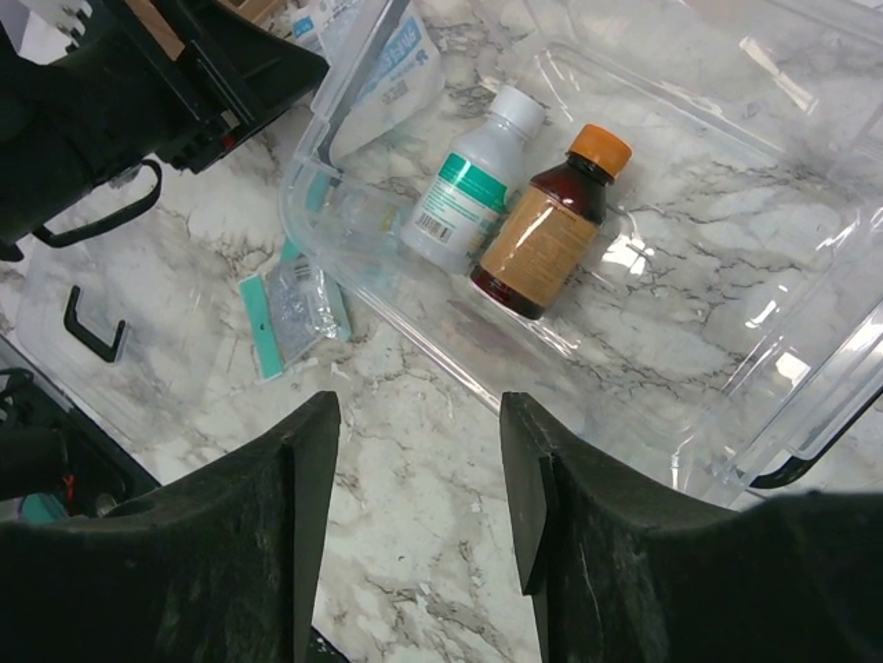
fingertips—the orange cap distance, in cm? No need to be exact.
18 cm

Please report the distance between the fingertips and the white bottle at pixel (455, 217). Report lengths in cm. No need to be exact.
16 cm

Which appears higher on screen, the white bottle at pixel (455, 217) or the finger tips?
the white bottle at pixel (455, 217)

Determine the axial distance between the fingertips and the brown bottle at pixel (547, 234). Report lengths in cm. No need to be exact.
13 cm

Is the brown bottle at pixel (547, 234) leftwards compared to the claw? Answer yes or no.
no

